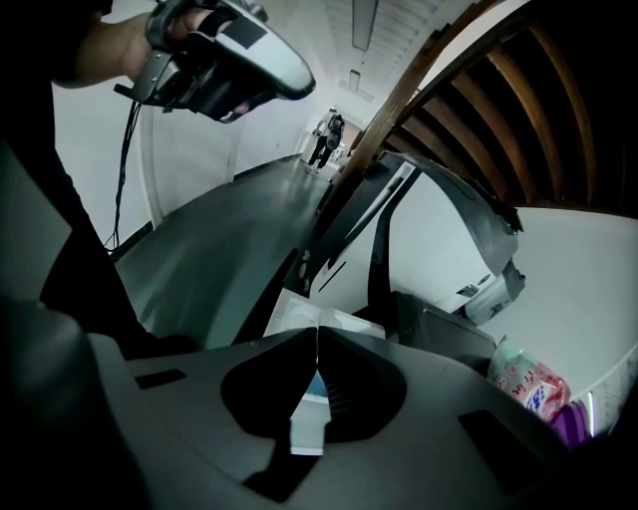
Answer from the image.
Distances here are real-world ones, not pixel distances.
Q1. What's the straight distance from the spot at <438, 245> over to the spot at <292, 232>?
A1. Around 1323 mm

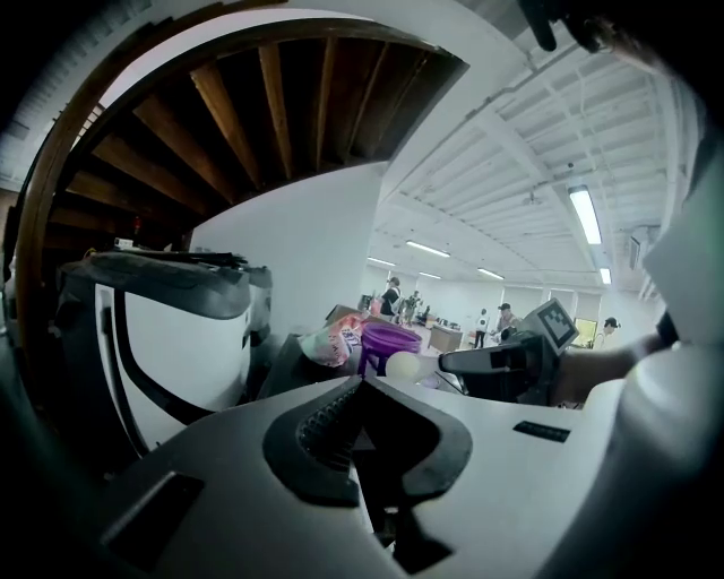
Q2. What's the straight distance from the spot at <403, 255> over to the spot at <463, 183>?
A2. Around 2774 mm

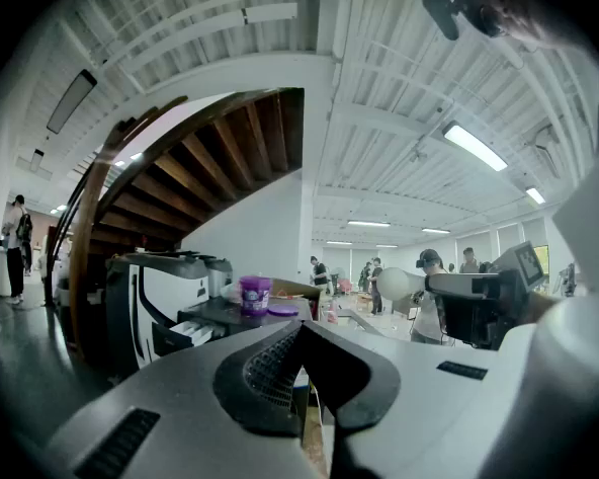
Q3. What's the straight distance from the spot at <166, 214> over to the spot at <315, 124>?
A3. Around 1913 mm

